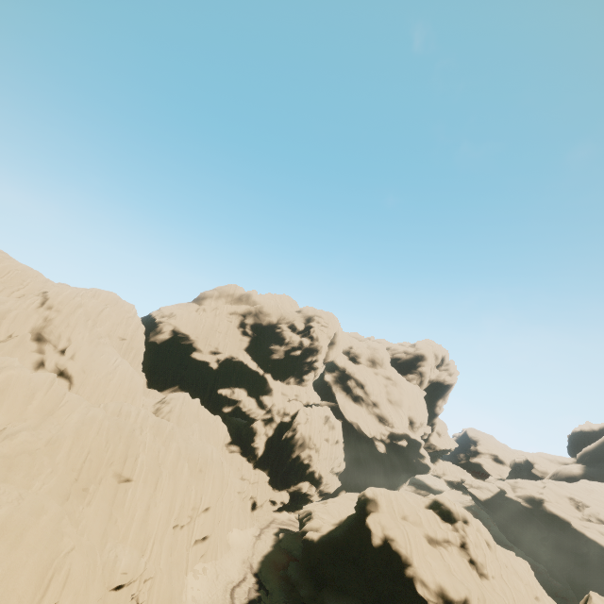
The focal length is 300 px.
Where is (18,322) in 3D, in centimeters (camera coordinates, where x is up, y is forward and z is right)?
(-225, 3347, -3143)

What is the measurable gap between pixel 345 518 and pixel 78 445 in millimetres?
27649

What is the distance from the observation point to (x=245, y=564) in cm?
3356

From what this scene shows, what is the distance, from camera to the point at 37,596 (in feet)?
37.4

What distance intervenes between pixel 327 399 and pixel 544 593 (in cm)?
5157

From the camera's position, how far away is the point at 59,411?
23.0 m

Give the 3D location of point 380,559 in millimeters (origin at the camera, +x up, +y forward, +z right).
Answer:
(-23378, 27453, 7164)

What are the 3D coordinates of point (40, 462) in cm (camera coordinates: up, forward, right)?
(-952, 1786, -1549)

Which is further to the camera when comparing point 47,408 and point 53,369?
point 53,369

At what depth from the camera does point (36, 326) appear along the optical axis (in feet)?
114

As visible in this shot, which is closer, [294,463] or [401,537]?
[401,537]

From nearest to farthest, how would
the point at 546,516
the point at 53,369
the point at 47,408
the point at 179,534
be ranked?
the point at 47,408
the point at 179,534
the point at 53,369
the point at 546,516

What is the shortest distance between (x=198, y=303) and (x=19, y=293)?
33827mm

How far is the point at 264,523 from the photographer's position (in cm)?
4438

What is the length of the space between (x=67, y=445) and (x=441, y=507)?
3438 centimetres

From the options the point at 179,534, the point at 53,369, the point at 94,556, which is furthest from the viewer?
the point at 53,369

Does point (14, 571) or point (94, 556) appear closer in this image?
point (14, 571)

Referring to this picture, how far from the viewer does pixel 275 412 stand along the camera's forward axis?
53.4 meters

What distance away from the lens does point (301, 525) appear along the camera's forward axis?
40.8 m

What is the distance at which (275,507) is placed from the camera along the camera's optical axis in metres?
48.5

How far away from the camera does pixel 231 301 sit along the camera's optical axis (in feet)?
237

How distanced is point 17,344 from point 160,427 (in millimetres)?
17840

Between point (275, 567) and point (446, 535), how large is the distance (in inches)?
747
